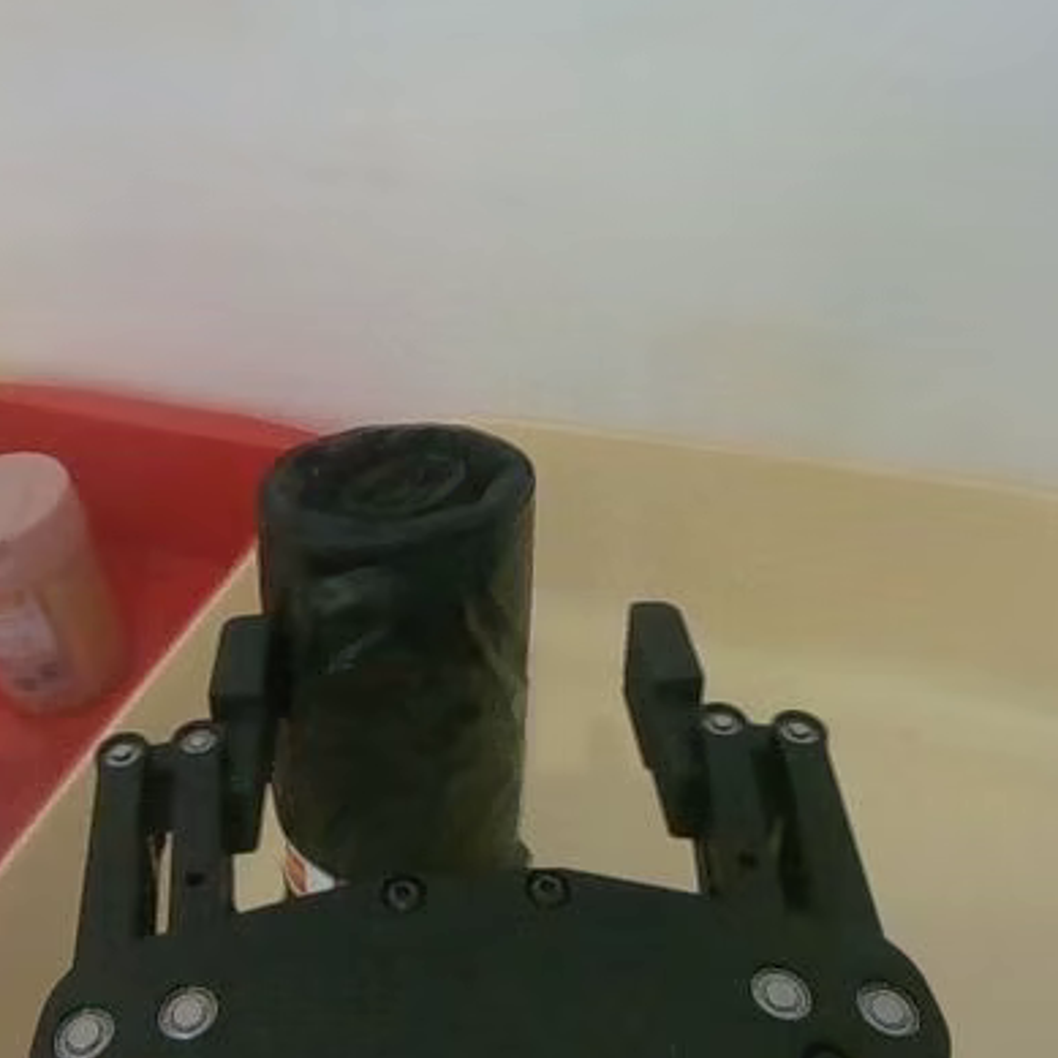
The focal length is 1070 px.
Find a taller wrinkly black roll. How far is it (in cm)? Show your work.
Position in the image: (395, 529)
Opposite edges: (289, 651), (526, 651)
Size in the image = 526 - 289 = 237 px
Real size: about 3.6 cm
Depth = focal length * real size / size in the image = 1070 * 3.6 / 237 = 16.3 cm
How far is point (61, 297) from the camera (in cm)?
43.0
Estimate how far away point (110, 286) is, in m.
0.417
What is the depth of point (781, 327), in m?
0.302
